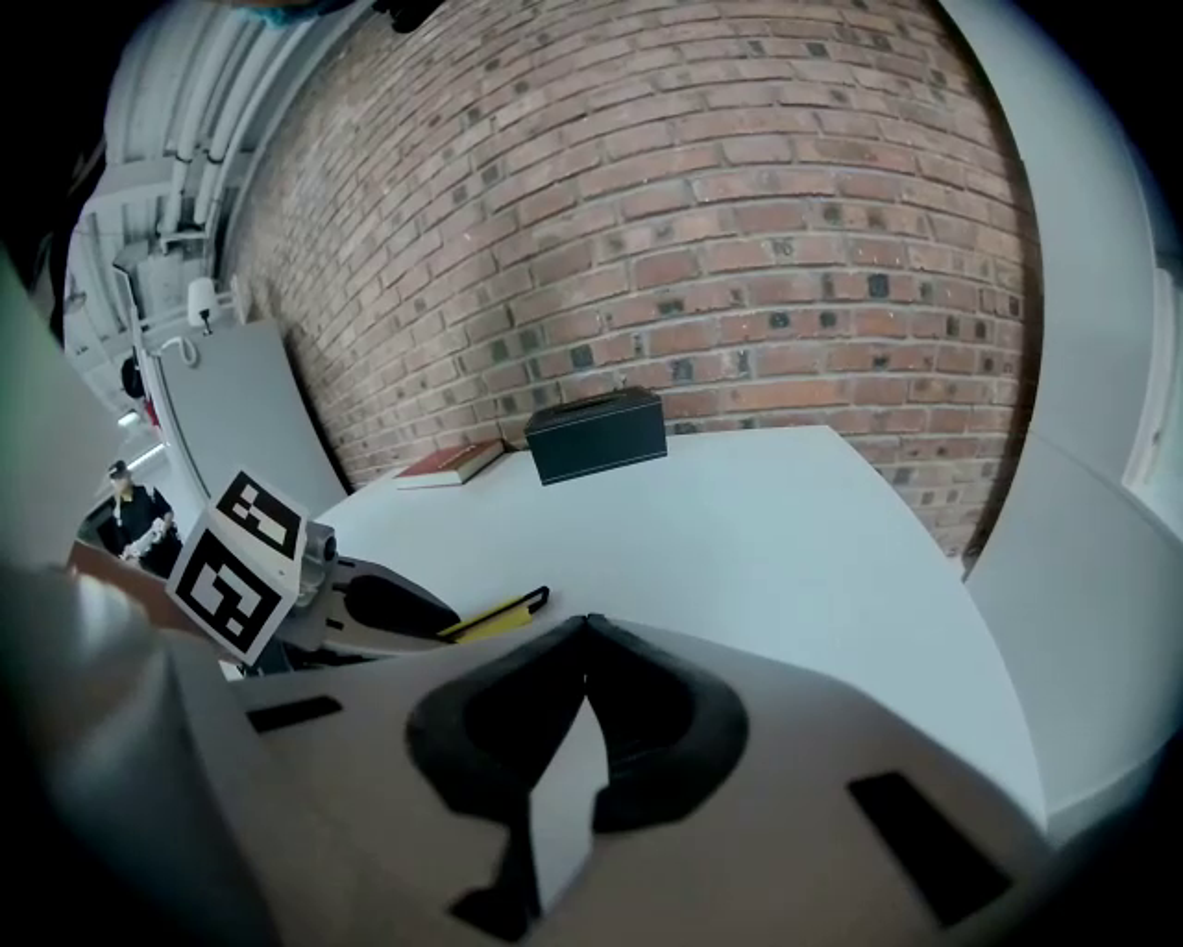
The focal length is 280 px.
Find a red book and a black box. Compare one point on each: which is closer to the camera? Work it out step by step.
Red book: pixel (453, 465), depth ~ 54.8 cm
Black box: pixel (618, 430), depth ~ 39.5 cm
Depths: 39.5 < 54.8
Closer to the camera: black box
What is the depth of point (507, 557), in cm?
29.7
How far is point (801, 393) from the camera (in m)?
0.400
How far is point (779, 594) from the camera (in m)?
0.171
